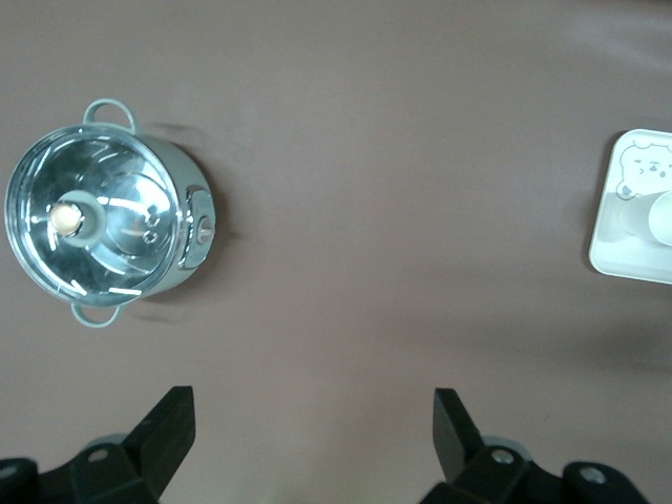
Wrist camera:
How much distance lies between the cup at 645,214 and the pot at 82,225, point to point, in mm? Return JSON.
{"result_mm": 731}
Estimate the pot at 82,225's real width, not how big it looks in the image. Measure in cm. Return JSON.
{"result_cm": 26.8}
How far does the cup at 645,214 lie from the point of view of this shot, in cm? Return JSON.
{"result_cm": 55.2}
